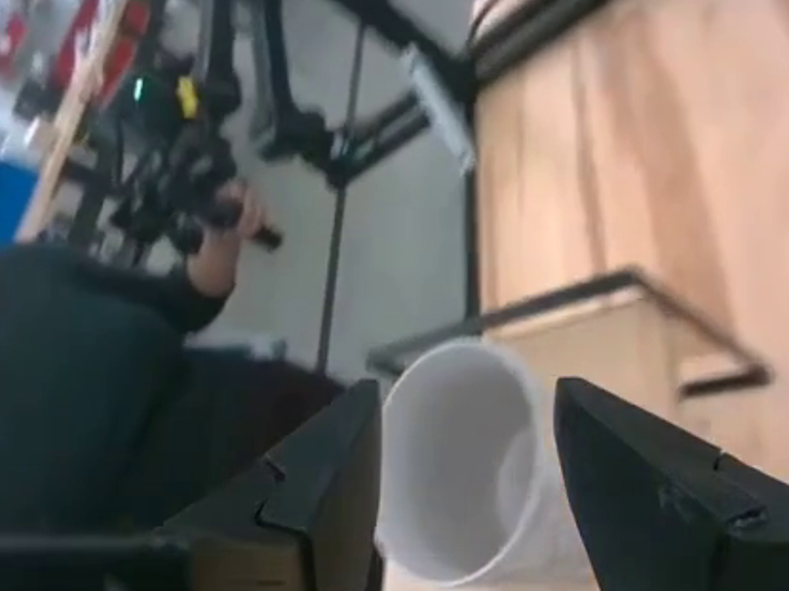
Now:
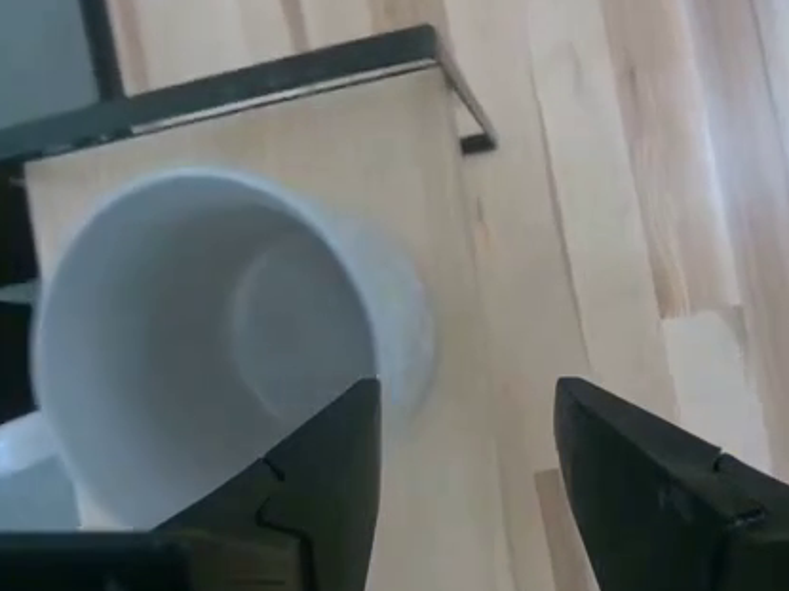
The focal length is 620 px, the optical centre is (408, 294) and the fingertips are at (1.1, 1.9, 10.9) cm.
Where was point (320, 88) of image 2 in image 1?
[577, 314]
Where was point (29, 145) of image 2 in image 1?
[409, 352]
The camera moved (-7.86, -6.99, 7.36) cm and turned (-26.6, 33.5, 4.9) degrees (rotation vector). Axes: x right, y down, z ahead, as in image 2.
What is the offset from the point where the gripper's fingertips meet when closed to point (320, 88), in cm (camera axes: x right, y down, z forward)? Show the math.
Match in image 1: (577, 314)
Lens distortion: small
Without the rotation = (577, 314) rotated by (26.6, -33.5, -4.9) degrees = (181, -3)
Shift in x = 181 - 320 = -139 px
Pixels from centre = 181 - 408 = -227 px
Depth = (focal length × move right - pixels from centre × move ahead) / shift = (620 × (-7.86) - (-227) × 7.36) / (-139) = (-4873.2 - (-1670.72)) / (-139) = -3202.48 / (-139) = 23.0 cm
Right of the camera = (x - centre x) × depth / focal length = (320 - 408) × 23.0 / 620 = -3.3 cm
Down from the camera = (y - centre y) × depth / focal length = (88 - 294) × 23.0 / 620 = -7.6 cm
From the fingertips = (right, down, depth) - fingertips = (-3.3, -7.6, 23.0) - (1.1, 1.9, 10.9) = (-4.4, -9.5, 12.1) cm
Is that point where the fingertips would close? no
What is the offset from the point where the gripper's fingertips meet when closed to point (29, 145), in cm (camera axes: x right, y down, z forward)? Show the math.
Match in image 1: (409, 352)
Lens distortion: small
Without the rotation = (409, 352) rotated by (26.6, -33.5, -4.9) degrees = (-34, 43)
Shift in y = 43 - 145 = -102 px
Pixels from centre = 43 - 294 = -251 px
Depth = (focal length × move down - pixels from centre × move ahead) / shift = (620 × (-6.99) - (-251) × 7.36) / (-102) = (-4333.8 - (-1847.36)) / (-102) = -2486.44 / (-102) = 24.4 cm
Right of the camera ≈ -15.1 cm
Down from the camera ≈ -5.9 cm
From the fingertips = (right, down, depth) - fingertips = (-15.1, -5.9, 24.4) - (1.1, 1.9, 10.9) = (-16.2, -7.8, 13.5) cm
Is that point where the fingertips would close? no
